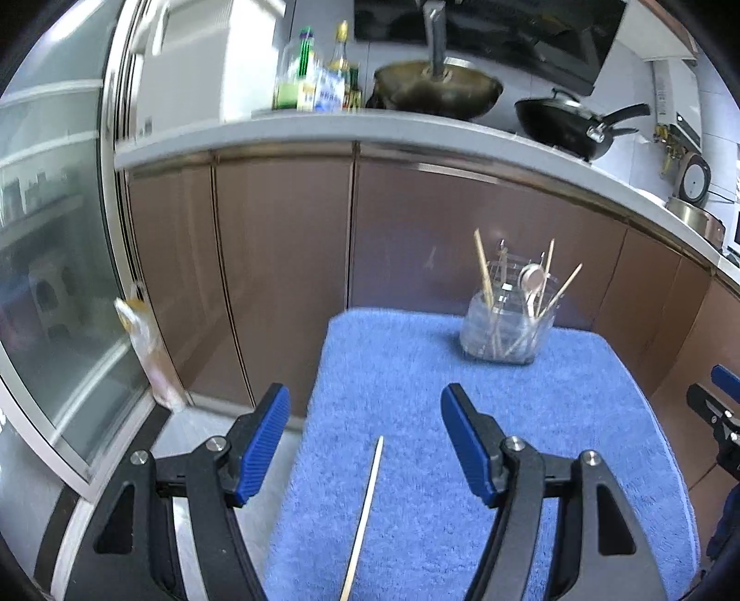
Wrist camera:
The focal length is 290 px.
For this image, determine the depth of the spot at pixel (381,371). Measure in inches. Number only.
15.3
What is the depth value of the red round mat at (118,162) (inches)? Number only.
red round mat not visible
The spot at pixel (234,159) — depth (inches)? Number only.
15.7
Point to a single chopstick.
(363,514)
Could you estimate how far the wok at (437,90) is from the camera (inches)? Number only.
18.4
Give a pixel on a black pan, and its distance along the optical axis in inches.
(570,125), 17.8 inches
